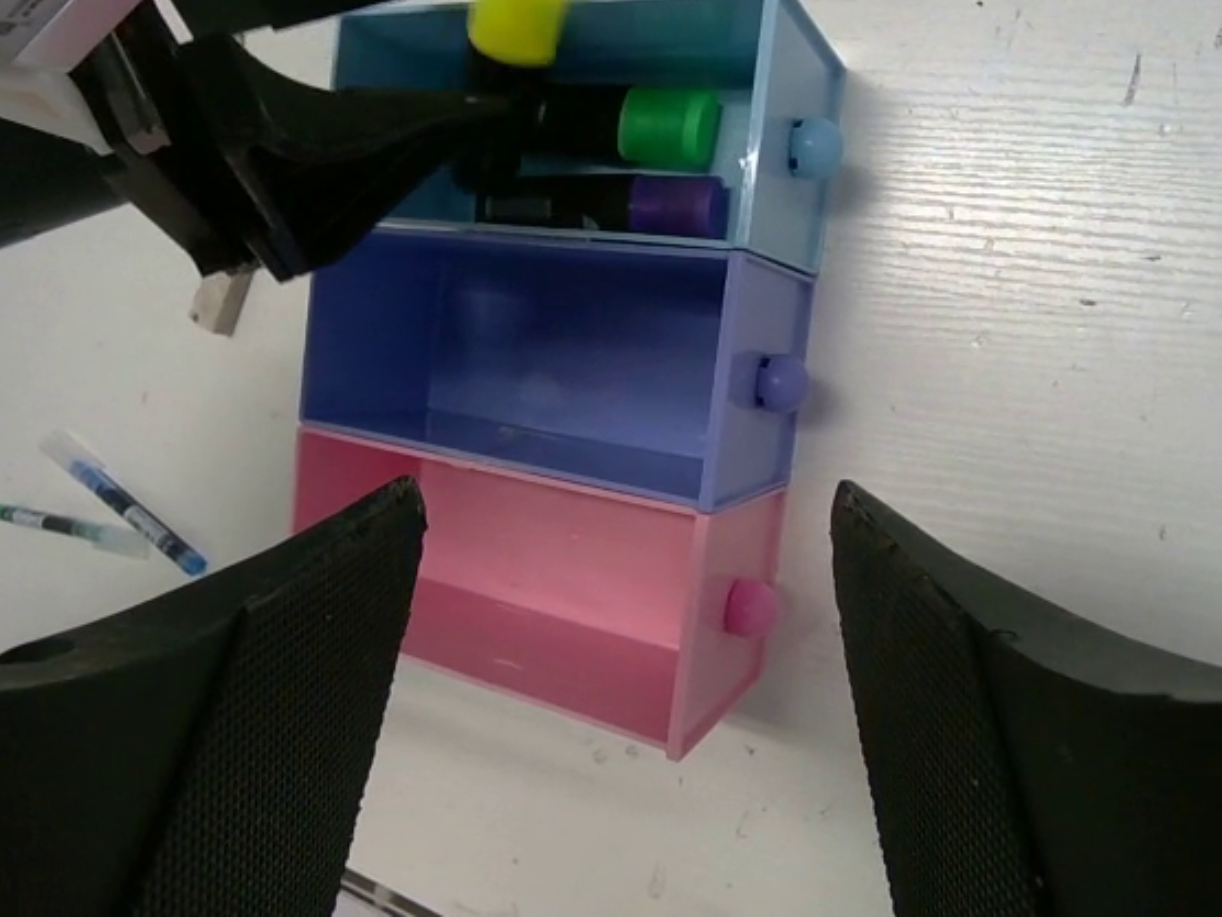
**Question:** How broad is the green cap seen at (669, 126) (cm)? Number only.
**Answer:** 3.6

**Question:** Give me the depth of the green cap seen at (669, 126). Give it in cm. Number only.
**Answer:** 30.3

**Question:** Work out how far the purple-capped highlighter seen at (689, 207) is from the camera's viewpoint. Give it in cm. Number only.
**Answer:** 30.2

